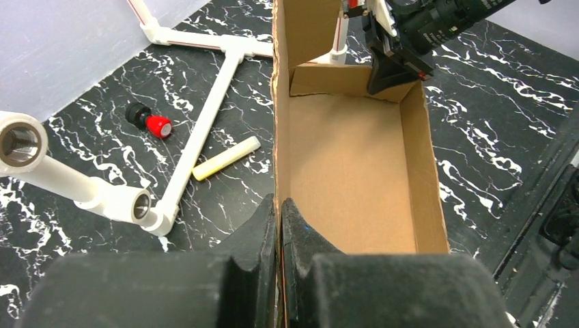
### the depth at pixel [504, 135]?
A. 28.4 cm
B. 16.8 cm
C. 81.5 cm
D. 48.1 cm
D

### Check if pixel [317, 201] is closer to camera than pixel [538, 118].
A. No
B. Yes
B

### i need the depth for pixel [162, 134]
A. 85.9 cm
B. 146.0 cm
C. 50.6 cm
C

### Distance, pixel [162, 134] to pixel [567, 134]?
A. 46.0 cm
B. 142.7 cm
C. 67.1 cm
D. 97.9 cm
C

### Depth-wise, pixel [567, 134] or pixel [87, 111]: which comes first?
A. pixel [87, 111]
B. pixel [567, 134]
B

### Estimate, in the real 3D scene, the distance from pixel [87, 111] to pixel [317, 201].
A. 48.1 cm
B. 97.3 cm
A

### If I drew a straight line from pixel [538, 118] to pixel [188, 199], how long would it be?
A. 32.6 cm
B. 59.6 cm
B

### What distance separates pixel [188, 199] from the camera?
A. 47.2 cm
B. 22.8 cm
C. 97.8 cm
A

